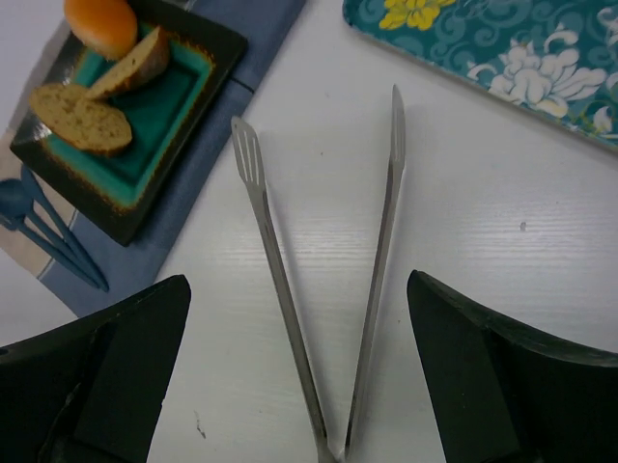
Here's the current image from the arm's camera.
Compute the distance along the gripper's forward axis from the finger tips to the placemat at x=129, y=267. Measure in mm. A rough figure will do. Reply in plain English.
Roughly 117 mm ahead of the tips.
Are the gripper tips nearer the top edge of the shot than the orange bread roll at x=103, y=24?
No.
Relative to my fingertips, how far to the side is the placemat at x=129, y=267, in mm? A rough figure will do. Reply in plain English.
Something like 158 mm left.
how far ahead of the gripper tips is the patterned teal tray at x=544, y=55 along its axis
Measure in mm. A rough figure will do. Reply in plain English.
Around 174 mm forward.
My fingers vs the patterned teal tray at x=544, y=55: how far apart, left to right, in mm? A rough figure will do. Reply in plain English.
163 mm right, approximately.
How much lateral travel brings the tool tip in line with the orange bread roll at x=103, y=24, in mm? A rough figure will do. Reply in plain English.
Estimate: 175 mm left.
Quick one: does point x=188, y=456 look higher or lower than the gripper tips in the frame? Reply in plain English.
Point x=188, y=456 is lower in the frame.
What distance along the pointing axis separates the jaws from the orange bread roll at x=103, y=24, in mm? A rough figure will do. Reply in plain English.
It's 274 mm.
